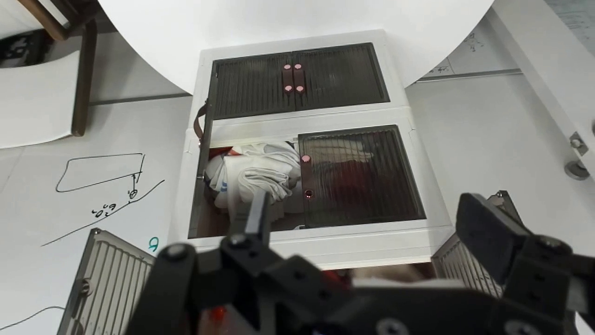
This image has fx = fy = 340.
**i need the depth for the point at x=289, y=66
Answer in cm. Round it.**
82 centimeters

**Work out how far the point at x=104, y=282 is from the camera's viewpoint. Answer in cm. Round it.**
39 centimeters

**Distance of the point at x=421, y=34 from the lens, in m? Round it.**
0.87 meters

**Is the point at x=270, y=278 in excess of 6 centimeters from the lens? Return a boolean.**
true

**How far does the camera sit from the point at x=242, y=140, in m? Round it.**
0.70 meters

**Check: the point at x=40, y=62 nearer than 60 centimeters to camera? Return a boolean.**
false

